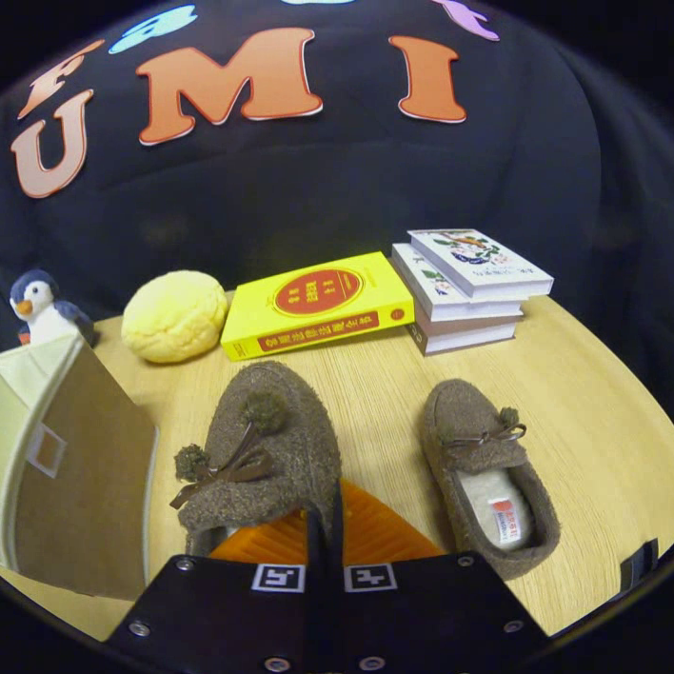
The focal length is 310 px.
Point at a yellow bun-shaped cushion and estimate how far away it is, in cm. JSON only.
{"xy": [175, 316], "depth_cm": 38.3}
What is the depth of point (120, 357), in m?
0.47
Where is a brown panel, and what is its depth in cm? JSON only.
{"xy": [94, 485], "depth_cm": 18.2}
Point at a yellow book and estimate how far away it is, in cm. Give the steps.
Position in the image: (318, 305)
Opposite edges: (224, 324), (406, 284)
Size in pixels = √((406 − 224)² + (324 − 284)²) = 186 px
Physical size ≈ 27.1 cm
Depth = focal length × physical size ÷ size in pixels = 310 × 27.1 ÷ 186 = 45.2 cm
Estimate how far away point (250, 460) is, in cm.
12.4
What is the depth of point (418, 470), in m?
0.27
